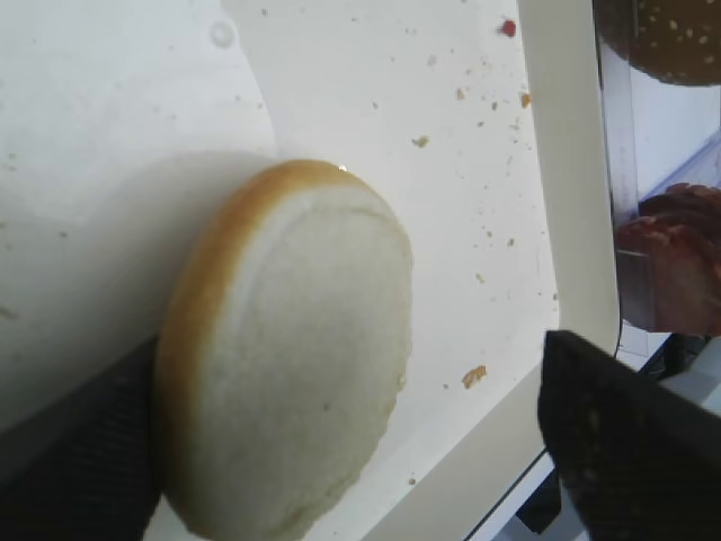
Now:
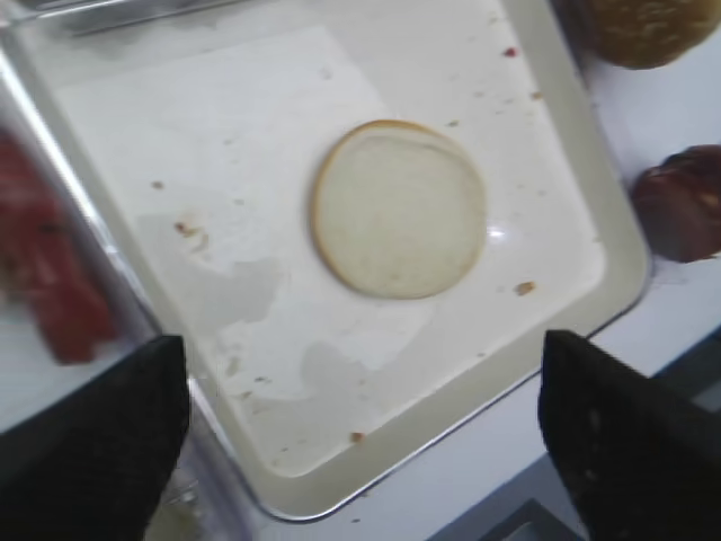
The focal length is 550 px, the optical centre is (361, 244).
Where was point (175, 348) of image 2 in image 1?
on the gripper
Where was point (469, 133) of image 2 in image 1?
[436, 155]
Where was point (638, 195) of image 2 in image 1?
[622, 248]
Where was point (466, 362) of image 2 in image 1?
[395, 494]
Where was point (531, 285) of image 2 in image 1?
[480, 372]
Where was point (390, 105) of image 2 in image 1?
[326, 102]
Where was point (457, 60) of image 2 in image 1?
[434, 30]
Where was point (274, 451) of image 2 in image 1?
out of view
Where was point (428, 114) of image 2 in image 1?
[384, 121]
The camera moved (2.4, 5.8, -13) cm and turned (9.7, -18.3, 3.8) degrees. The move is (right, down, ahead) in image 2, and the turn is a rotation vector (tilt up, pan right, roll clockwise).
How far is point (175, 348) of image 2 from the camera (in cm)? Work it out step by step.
Match in image 1: it moves with the camera, so can't triangulate
Estimated depth ≈ 11.2 cm
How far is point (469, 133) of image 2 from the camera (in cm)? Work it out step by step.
Match in image 1: (436, 155)
Lens distortion: small
With the camera's turn undone = (436, 155) rotated by (-9.7, 18.3, -3.8) degrees = (624, 234)
Shift in x = 624 - 469 = 155 px
Pixels from centre = 624 - 361 = 263 px
Depth = (focal length × move right - pixels from centre × move ahead) / shift = (550 × 2.4 - 263 × (-13)) / 155 = (1320 - (-3419)) / 155 = 4739 / 155 = 30.6 cm
